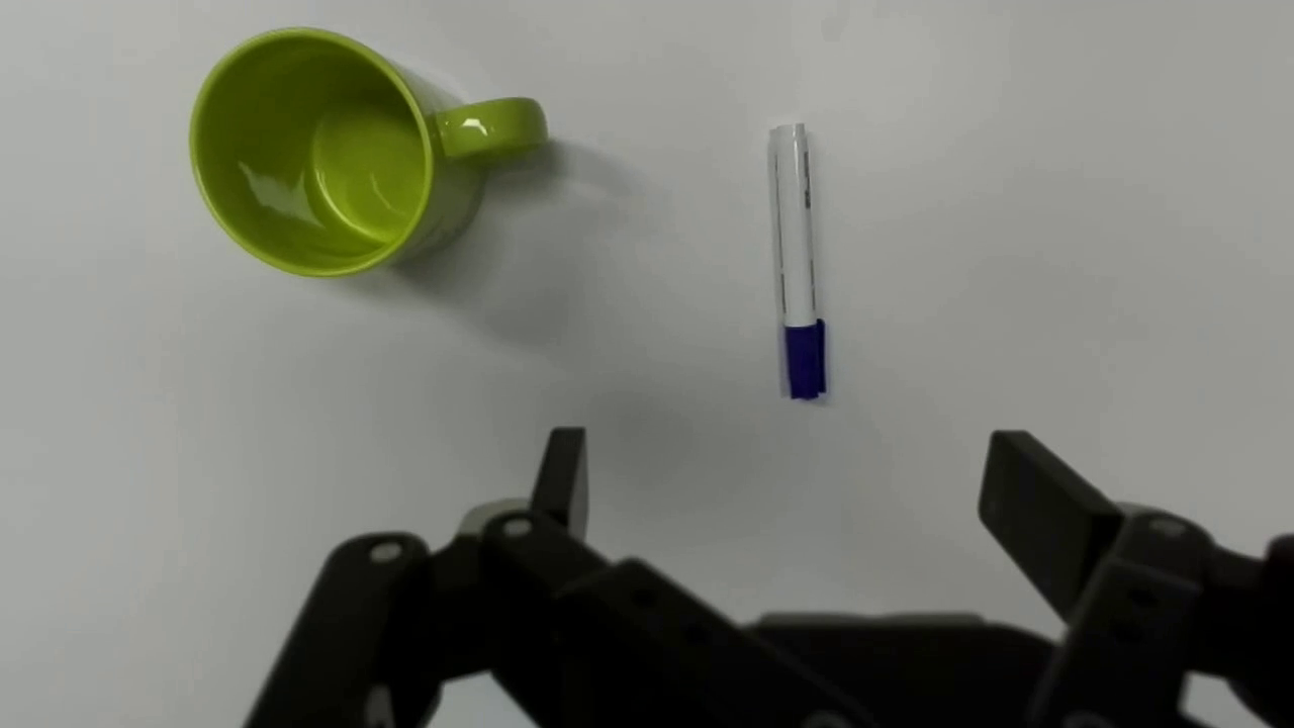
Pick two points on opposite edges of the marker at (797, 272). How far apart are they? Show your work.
True size ≈ 13.1 cm
Edges: (786, 125), (808, 398)
Size in pixels = √((808 - 786)² + (398 - 125)²) = 274 px
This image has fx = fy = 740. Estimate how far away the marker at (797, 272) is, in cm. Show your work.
Depth = focal length × true size / size in pixels = 740 × 13.1 / 274 = 35.4 cm
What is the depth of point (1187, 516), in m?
0.391
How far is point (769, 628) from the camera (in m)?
0.097
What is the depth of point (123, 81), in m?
0.342
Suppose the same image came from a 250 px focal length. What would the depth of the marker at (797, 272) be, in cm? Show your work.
Depth = focal length × true size / size in pixels = 250 × 13.1 / 274 = 12.0 cm
